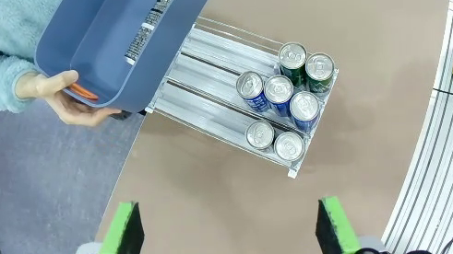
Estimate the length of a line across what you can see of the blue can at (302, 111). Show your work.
Real size ≈ 4.7 cm
Opposite edges: (291, 111), (318, 111)
Size in pixels = 318 - 291 = 27 px
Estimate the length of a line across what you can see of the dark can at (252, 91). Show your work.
Real size ≈ 4.1 cm
Opposite edges: (241, 95), (263, 89)
Size in pixels = √((263 - 241)² + (95 - 89)²) = 23 px
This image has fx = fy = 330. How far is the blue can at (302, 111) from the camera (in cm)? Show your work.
Depth = focal length × real size / size in pixels = 330 × 4.7 / 27 = 57.4 cm
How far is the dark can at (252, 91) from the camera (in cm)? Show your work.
Depth = focal length × real size / size in pixels = 330 × 4.1 / 23 = 58.8 cm
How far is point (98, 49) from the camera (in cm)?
58.7
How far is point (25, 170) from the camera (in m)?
1.89
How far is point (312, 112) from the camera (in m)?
0.55
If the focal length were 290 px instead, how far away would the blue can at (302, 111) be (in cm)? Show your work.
Depth = focal length × real size / size in pixels = 290 × 4.7 / 27 = 50.5 cm
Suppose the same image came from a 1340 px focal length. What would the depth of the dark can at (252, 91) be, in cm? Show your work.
Depth = focal length × real size / size in pixels = 1340 × 4.1 / 23 = 238.9 cm
